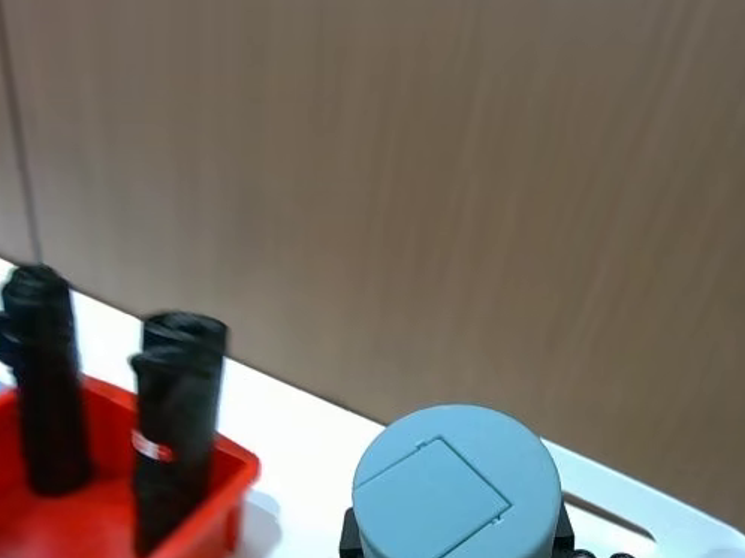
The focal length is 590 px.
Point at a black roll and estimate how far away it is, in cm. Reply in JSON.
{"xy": [177, 367], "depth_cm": 31.9}
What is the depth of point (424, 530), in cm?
12.4
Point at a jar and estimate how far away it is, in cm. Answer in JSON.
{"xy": [455, 494], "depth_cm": 13.1}
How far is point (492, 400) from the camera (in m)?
0.50
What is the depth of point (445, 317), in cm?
48.0
